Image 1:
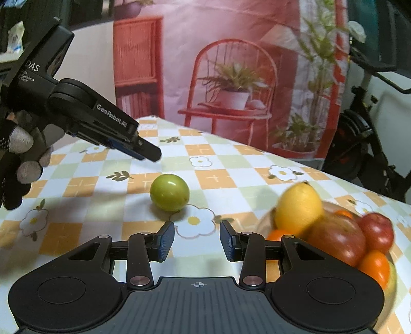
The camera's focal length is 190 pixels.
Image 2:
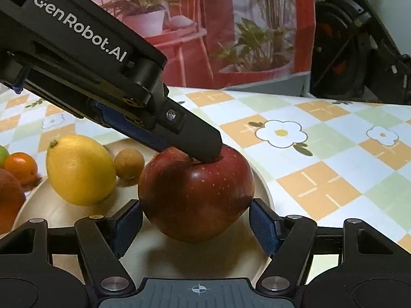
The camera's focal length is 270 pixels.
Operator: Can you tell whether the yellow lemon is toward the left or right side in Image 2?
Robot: Left.
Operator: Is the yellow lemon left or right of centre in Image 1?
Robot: Right.
